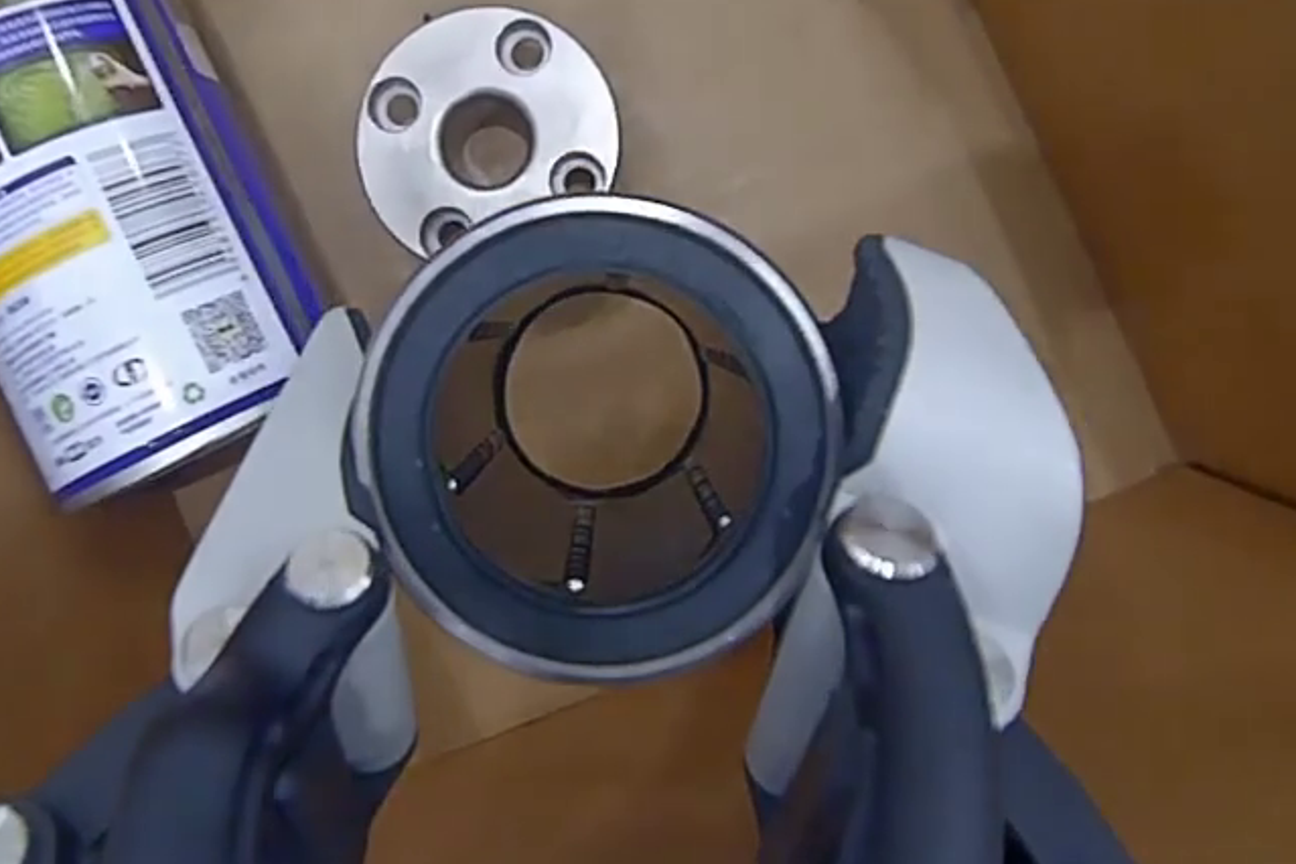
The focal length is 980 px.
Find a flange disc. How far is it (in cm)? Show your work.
Pixel: (489, 128)
Edges: (357, 166), (601, 72)
Apparent span = √((601 − 357)² + (166 − 72)²) = 261 px
Real span ≈ 5.4 cm
Depth = focal length × real span / apparent span = 980 × 5.4 / 261 = 20.3 cm
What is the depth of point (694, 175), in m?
0.219
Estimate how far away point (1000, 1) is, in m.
0.194
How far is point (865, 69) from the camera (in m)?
0.212
